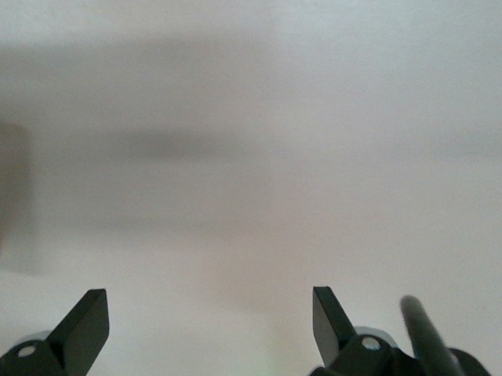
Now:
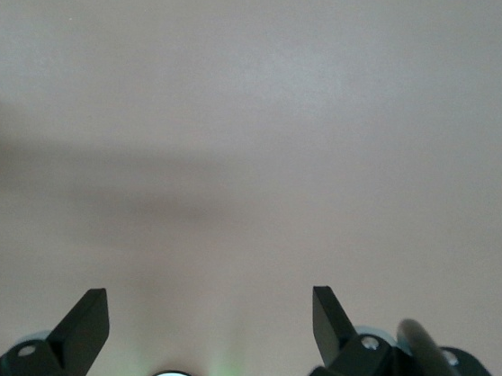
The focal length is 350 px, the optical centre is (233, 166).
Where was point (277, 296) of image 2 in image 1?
[447, 341]
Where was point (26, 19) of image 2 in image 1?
[78, 15]
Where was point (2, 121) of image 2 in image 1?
[72, 164]
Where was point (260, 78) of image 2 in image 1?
[450, 67]
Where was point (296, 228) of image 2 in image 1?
[483, 266]
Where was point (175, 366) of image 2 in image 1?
out of view
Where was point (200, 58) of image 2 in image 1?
[353, 46]
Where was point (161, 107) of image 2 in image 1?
[293, 125]
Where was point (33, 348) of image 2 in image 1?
on the gripper
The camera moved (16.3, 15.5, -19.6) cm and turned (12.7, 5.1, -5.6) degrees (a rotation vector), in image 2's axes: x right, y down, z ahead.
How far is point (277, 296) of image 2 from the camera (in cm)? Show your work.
Match in image 1: (447, 341)
Lens distortion: small
Corrected for the turn = (447, 341) rotated by (-12.7, -5.1, 5.6) degrees = (412, 461)
Shift in y = 461 - 296 = 165 px
Pixels from centre = 461 - 166 = 295 px
Depth = (focal length * move down - pixels from centre * move ahead) / shift = (350 * 15.5 - 295 * (-19.6)) / 165 = (5425 - (-5782)) / 165 = 11207 / 165 = 67.9 cm
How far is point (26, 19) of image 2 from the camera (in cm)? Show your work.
Match in image 1: (78, 15)
Lens distortion: small
Corrected for the turn = (78, 15) rotated by (-12.7, -5.1, 5.6) degrees = (64, 81)
Shift in y = 81 - 19 = 62 px
Pixels from centre = 81 - 166 = -85 px
Depth = (focal length * move down - pixels from centre * move ahead) / shift = (350 * 15.5 - (-85) * (-19.6)) / 62 = (5425 - 1666) / 62 = 3759 / 62 = 60.6 cm
